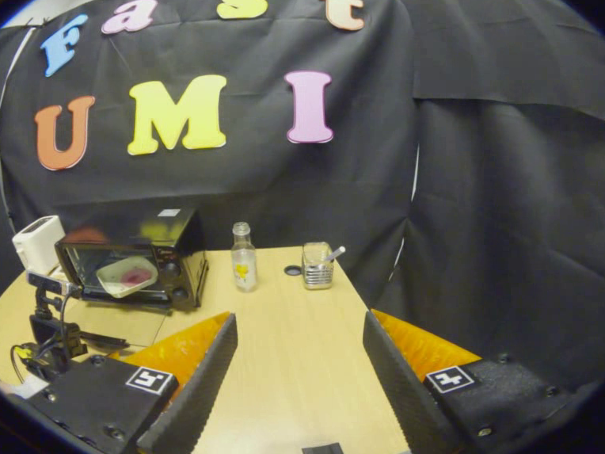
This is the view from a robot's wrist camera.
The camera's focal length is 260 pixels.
Where along the depth axis is the spot at pixel <443, 363>, counting from the camera? Measure in millimeters. Roughly is fine. Digits only.
=> 80
Nearer to camera: the spot at pixel <249, 50>, or the spot at pixel <485, 97>?
=> spot at pixel <485, 97>
What distance separates the spot at pixel <215, 211> from the camera? Measure in millimeters. Roughly is fine. Digits only.
=> 816
If I'm looking through this camera, how far away is the spot at pixel <325, 282>? Measure in millimeters. Roughly is fine. Digits only.
=> 626
Calculate the distance from the spot at pixel <249, 50> to the spot at pixel <174, 110>. Measure in millimeters. Roughly is fine. Digits only.
=> 355
